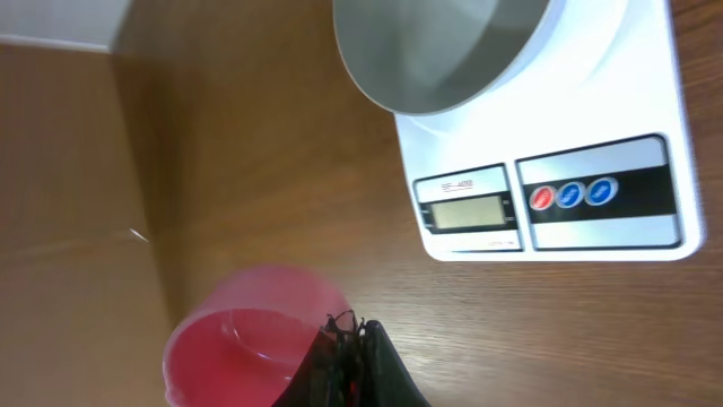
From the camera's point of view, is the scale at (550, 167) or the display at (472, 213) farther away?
The display.
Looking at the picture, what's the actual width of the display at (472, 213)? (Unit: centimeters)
1.9 centimeters.
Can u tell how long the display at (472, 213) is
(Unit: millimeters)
49 millimeters.
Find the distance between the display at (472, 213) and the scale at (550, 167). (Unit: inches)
2.2 inches.
